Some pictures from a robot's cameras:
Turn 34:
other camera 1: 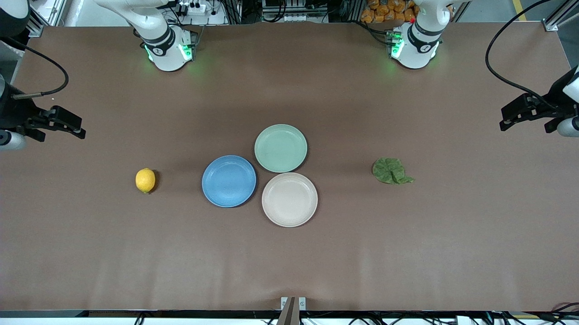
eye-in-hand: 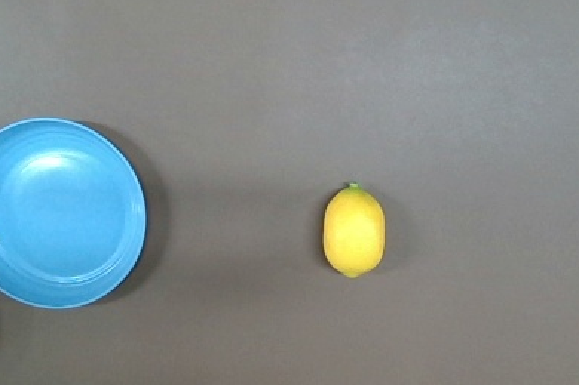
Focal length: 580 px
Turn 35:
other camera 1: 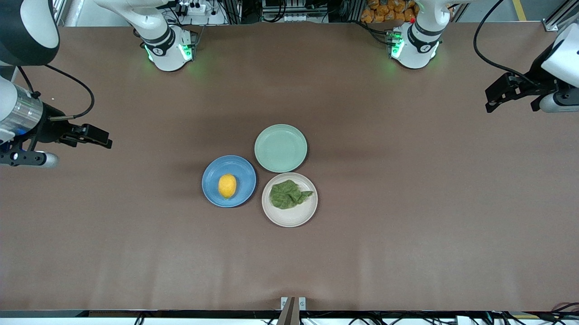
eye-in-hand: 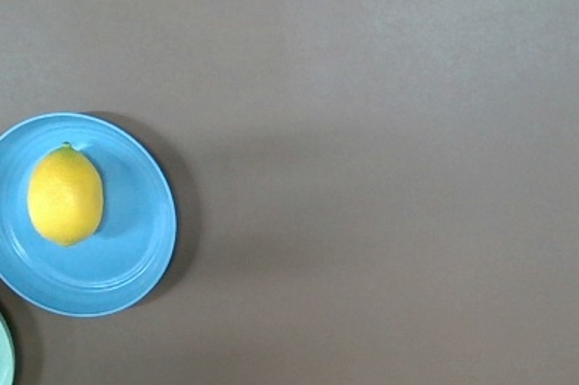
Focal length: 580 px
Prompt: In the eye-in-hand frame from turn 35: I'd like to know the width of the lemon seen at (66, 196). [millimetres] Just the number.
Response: 68

